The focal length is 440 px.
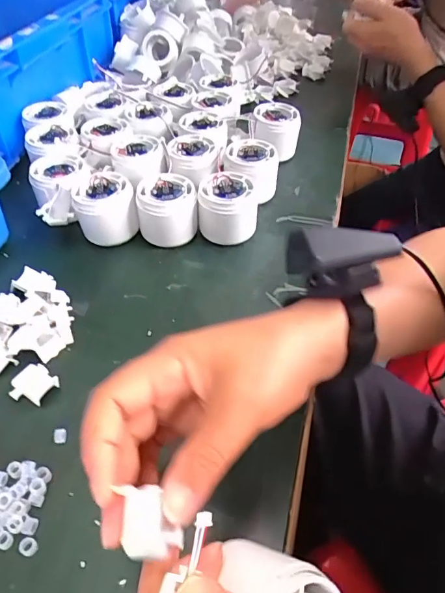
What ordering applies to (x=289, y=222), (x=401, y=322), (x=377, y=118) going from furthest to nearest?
(x=377, y=118) > (x=289, y=222) > (x=401, y=322)

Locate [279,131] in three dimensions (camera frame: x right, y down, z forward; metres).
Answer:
(0.067, -0.193, 0.512)

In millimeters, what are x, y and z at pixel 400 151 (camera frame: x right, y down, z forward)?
(921, -749, 2258)

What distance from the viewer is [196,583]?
0.542ft

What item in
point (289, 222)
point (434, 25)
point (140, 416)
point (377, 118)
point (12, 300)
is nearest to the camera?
point (140, 416)

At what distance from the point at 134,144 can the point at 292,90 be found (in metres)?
0.34

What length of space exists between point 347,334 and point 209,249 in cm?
20.6

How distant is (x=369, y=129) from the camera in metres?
2.09

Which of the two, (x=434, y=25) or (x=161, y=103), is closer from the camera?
(x=161, y=103)

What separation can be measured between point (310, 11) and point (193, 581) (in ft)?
3.79

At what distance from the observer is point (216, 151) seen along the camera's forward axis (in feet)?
1.55

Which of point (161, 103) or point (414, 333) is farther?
point (161, 103)

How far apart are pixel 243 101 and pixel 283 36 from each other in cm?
30.7

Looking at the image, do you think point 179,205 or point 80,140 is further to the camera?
point 80,140

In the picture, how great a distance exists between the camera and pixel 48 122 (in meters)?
0.51

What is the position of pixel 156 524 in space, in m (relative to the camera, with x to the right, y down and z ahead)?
(-0.029, 0.099, 0.189)

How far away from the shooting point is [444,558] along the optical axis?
1.465 ft

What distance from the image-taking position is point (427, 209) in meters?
0.90

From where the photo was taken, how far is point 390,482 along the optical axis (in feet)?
1.55

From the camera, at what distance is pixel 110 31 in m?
0.66

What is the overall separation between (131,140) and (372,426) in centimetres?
41.0

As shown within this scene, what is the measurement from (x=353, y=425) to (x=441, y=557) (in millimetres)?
153

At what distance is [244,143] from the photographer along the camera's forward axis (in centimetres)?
48.3
